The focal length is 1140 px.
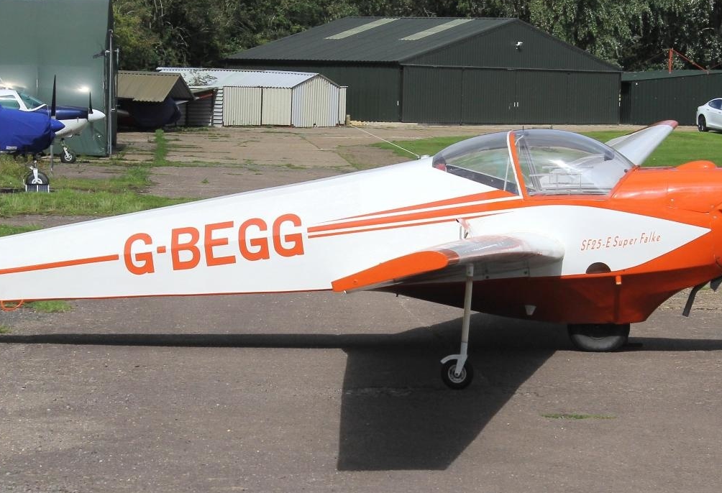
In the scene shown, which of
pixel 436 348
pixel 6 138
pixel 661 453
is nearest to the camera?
pixel 661 453

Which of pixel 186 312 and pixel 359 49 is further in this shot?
pixel 359 49

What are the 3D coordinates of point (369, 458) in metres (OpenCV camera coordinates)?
(0.05, 1.33, 7.22)

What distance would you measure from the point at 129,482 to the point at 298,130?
51.4m

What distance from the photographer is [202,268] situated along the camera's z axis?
32.0 feet

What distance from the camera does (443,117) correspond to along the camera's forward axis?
6252 centimetres

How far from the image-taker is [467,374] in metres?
8.98

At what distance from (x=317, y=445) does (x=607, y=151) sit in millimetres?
4160

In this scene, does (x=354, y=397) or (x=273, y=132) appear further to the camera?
(x=273, y=132)

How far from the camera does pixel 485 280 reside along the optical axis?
9672 mm

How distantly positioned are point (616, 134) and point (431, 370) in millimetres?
43369

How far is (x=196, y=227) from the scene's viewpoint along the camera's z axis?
9782 mm

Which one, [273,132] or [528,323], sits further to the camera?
[273,132]

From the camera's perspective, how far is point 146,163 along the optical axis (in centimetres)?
3396

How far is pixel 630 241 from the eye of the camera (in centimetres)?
971

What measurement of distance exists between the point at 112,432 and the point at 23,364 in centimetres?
225

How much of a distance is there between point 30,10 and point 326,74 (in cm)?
2948

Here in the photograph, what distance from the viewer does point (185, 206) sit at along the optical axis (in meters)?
10.1

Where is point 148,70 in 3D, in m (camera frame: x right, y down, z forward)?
(-13.34, -11.10, 71.09)

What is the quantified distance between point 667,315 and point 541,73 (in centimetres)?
5224

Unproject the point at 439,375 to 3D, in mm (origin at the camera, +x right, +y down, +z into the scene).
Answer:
(633, 1054, 9408)

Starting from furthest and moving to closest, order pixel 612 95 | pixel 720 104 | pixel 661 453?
pixel 612 95
pixel 720 104
pixel 661 453

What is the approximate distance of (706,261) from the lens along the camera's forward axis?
9.78m
